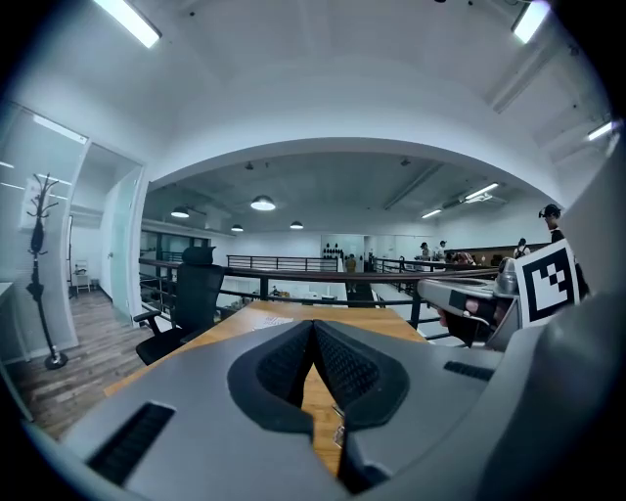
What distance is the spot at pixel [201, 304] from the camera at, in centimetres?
104.1 cm
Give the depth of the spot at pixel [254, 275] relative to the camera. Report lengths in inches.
50.1 in
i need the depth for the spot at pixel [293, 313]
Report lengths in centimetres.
89.8 cm
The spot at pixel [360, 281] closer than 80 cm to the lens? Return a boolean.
false
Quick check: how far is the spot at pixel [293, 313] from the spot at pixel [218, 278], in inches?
27.8 in
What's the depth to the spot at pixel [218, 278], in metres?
1.087 m
